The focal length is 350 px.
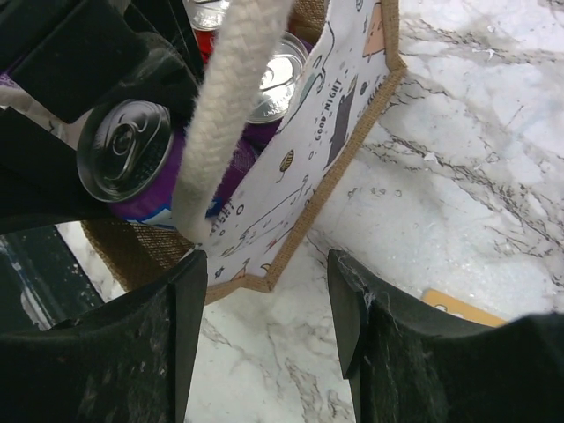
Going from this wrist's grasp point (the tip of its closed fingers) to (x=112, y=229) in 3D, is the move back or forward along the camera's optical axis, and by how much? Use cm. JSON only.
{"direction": "forward", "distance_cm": 2.8}

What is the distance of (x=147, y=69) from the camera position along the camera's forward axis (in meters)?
0.09

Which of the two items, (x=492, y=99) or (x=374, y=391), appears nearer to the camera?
(x=374, y=391)

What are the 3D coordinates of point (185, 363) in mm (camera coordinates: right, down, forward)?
(-32, 49, 112)

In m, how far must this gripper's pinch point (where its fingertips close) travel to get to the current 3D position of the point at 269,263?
0.14

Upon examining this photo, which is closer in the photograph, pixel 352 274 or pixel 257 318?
pixel 352 274

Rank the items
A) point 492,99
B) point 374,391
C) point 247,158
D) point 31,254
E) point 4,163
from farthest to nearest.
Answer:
point 31,254 → point 492,99 → point 247,158 → point 4,163 → point 374,391

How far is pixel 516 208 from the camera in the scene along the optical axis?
249 millimetres

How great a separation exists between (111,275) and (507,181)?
35.8cm

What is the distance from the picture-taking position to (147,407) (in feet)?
0.26

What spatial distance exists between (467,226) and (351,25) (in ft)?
0.56

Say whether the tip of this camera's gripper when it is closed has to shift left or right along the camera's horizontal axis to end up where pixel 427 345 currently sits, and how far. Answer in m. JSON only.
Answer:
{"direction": "right", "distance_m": 0.029}

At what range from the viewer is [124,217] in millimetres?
152

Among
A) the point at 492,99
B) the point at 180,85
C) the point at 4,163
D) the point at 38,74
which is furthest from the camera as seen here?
the point at 492,99

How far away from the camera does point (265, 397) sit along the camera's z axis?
28.8 cm

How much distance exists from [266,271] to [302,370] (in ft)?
0.28

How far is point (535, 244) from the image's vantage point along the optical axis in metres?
0.24

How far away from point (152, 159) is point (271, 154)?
0.169 ft

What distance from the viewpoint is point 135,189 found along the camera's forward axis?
0.461ft

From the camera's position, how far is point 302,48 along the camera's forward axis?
18.3cm

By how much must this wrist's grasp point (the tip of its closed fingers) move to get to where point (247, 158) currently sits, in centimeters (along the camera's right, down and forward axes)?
(-1.3, -4.8, 4.1)

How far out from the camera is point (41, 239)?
374mm

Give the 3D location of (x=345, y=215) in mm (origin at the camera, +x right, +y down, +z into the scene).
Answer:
(50, 2, 283)

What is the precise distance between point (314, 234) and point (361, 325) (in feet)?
0.65

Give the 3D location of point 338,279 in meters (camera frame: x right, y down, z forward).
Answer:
(0.020, 0.024, 0.124)

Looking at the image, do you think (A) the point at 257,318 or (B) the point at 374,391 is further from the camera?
(A) the point at 257,318

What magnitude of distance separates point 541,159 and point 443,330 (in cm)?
24.8
